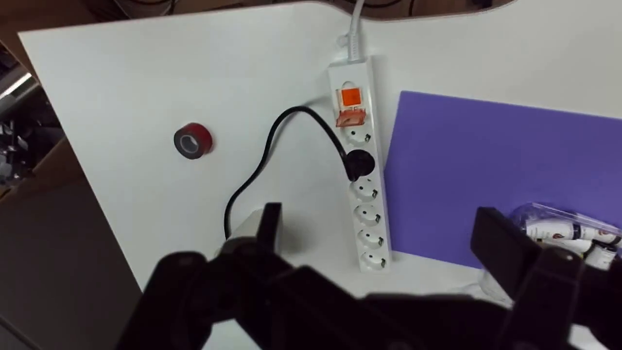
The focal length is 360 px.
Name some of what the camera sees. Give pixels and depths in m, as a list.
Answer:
- black plug (360, 163): 0.476 m
- orange switch (351, 96): 0.429 m

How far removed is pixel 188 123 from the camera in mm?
554

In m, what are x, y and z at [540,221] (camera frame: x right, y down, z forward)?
(0.292, 0.058, 0.460)

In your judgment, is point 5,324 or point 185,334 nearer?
point 185,334

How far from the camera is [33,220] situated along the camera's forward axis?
1246 mm

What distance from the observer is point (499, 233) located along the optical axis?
139 mm

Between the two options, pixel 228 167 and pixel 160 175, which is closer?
pixel 228 167

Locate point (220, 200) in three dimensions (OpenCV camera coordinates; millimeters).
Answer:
(-163, 41, 625)

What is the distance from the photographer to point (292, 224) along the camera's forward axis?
2.013 ft

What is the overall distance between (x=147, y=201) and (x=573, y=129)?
679mm

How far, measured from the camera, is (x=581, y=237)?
1.472 feet

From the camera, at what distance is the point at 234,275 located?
0.111 meters

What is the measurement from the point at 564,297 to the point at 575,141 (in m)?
0.429

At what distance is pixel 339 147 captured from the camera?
1.594 feet

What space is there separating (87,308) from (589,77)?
5.172 feet

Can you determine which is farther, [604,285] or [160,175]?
[160,175]

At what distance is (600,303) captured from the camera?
113mm

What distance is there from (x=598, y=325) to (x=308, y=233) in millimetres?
512
